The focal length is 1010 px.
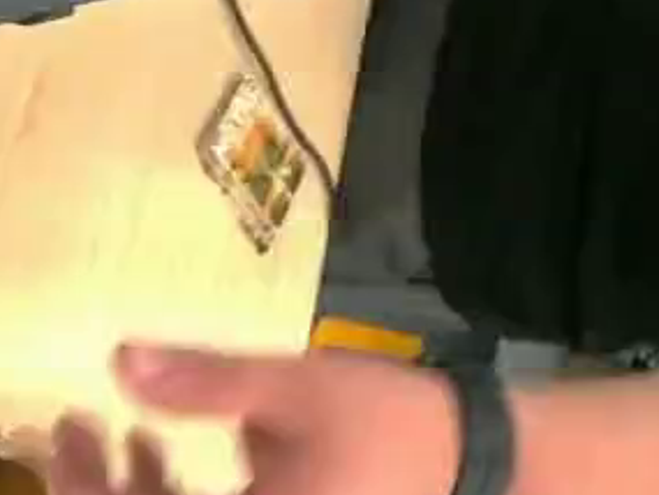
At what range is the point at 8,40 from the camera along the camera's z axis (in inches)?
16.46

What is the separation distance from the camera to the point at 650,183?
21.98 inches

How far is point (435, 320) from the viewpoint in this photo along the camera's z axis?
26.82 inches

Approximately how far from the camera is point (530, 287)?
608mm

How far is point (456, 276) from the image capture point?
2.085ft

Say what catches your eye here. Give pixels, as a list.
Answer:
- loose card [253, 163]
